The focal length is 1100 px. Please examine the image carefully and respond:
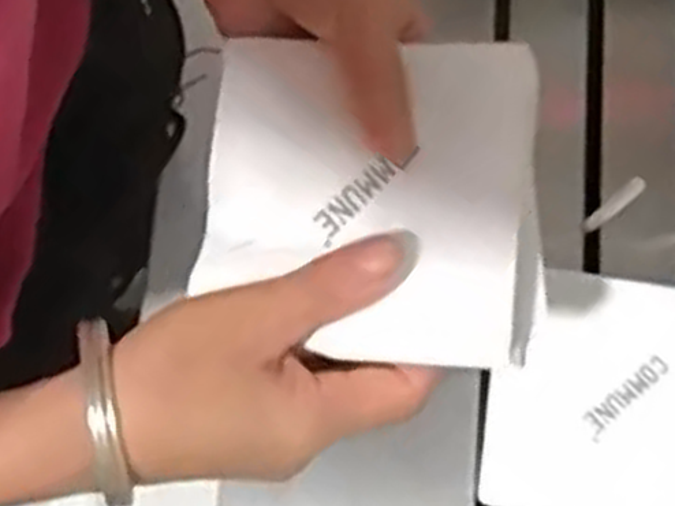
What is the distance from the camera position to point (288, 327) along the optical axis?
1.208 feet

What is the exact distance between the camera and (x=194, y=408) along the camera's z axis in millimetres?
364

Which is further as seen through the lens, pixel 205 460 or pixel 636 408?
pixel 636 408

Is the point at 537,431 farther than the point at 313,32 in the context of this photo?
Yes

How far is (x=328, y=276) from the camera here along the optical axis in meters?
0.371

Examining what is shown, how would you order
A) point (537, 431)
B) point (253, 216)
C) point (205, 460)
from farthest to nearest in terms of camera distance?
1. point (537, 431)
2. point (253, 216)
3. point (205, 460)

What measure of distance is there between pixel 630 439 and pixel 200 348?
0.857 ft

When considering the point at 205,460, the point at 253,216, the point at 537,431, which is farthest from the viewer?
the point at 537,431

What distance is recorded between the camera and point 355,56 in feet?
1.308

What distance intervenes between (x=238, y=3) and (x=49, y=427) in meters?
0.170

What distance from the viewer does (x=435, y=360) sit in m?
0.389

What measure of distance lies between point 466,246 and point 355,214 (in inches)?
1.75

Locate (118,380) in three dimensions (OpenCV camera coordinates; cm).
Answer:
(-7.2, 4.1, 35.8)

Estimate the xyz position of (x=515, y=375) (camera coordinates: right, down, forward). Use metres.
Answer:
(0.084, 0.057, 0.538)

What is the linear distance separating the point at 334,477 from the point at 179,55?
0.222m

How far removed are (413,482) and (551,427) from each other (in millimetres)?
72

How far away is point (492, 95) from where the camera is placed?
0.406 meters

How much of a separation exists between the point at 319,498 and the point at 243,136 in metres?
0.216

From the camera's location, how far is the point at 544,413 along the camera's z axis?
0.539 m

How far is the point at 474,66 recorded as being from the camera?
40.6 centimetres

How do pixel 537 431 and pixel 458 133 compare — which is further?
pixel 537 431

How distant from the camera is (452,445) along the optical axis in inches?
21.67

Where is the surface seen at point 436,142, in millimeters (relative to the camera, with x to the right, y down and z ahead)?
(36, -41, 408)
